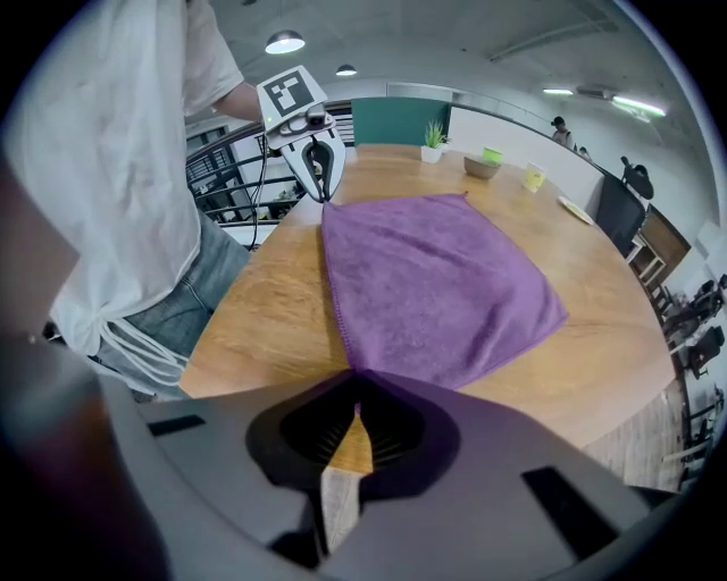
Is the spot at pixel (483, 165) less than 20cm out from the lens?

no

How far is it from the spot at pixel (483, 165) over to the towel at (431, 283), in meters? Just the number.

0.436

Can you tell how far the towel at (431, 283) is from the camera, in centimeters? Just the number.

17.6

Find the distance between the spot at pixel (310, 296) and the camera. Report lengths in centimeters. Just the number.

17.7

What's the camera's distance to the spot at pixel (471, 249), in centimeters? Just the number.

20.7

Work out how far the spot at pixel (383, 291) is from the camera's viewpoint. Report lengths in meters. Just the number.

0.173

